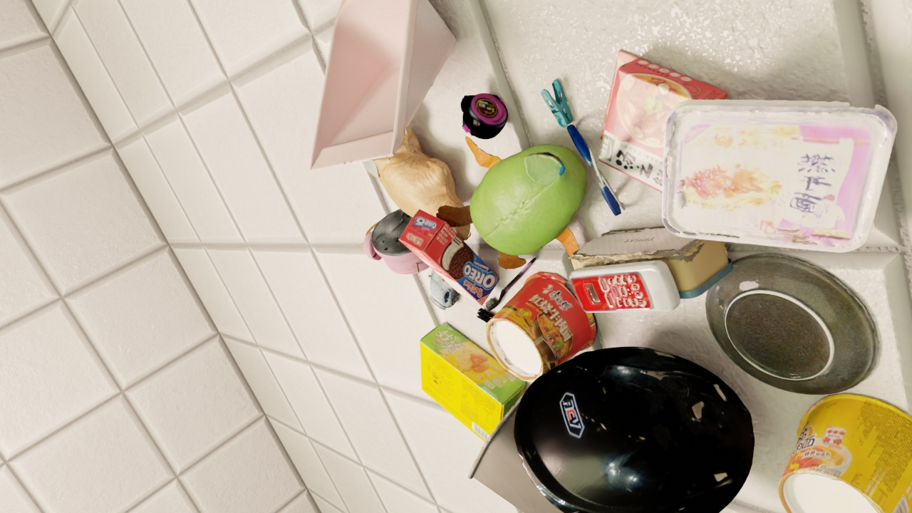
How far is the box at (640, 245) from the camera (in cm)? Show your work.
Edge pixels: (587, 242), (724, 275)
Actual span ~ 16.1 cm
Apparent span = sqrt((724 - 587)**2 + (275 - 242)**2) = 141 px
Focal length ~ 650 px
Distance from the camera = focal length * actual span / apparent span = 650 * 16.1 / 141 = 74.2 cm
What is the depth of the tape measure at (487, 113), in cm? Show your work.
Edge pixels: (462, 116), (508, 116)
Actual span ~ 5.9 cm
Apparent span = 508 - 462 = 46 px
Distance from the camera = focal length * actual span / apparent span = 650 * 5.9 / 46 = 83.4 cm
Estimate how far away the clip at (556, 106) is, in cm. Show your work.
Edge pixels: (552, 81), (571, 123)
Actual span ~ 5.4 cm
Apparent span = sqrt((571 - 552)**2 + (123 - 81)**2) = 46 px
Distance from the camera = focal length * actual span / apparent span = 650 * 5.4 / 46 = 76.3 cm
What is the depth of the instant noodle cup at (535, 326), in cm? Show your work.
Edge pixels: (493, 355), (574, 294)
Actual span ~ 14.9 cm
Apparent span = sqrt((574 - 493)**2 + (355 - 294)**2) = 101 px
Distance from the camera = focal length * actual span / apparent span = 650 * 14.9 / 101 = 95.9 cm
